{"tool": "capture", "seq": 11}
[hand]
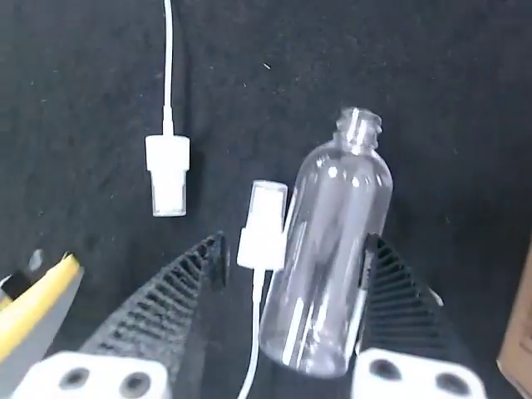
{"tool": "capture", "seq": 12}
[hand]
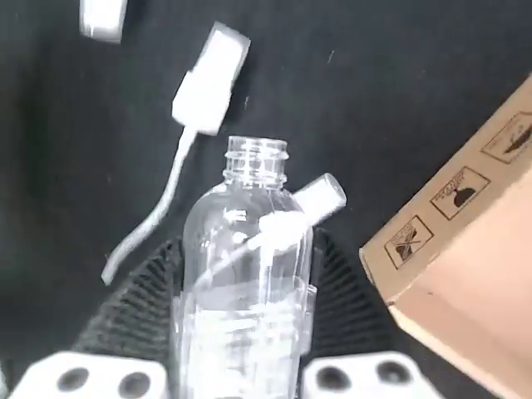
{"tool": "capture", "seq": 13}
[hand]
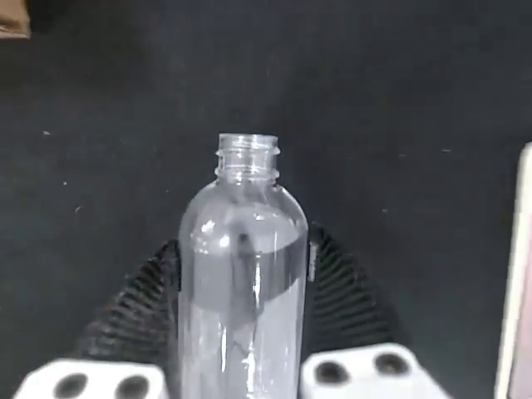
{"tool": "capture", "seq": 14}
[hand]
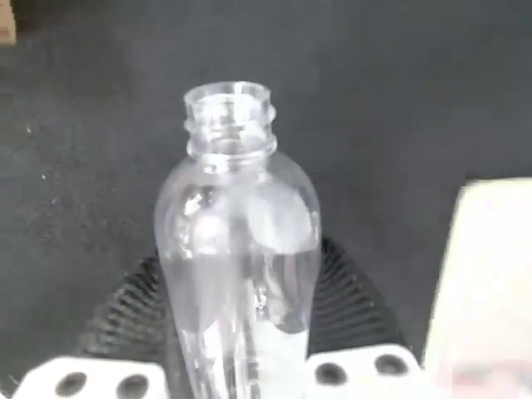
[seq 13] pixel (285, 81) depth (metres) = 0.148
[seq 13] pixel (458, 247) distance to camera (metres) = 0.183
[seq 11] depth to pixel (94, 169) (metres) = 0.214
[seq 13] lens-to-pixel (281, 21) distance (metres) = 0.141
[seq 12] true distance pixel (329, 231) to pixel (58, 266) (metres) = 0.158
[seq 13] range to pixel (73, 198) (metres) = 0.158
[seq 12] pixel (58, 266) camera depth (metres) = 0.222
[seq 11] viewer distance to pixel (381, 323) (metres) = 0.090
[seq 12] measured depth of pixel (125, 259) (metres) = 0.217
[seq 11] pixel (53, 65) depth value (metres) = 0.221
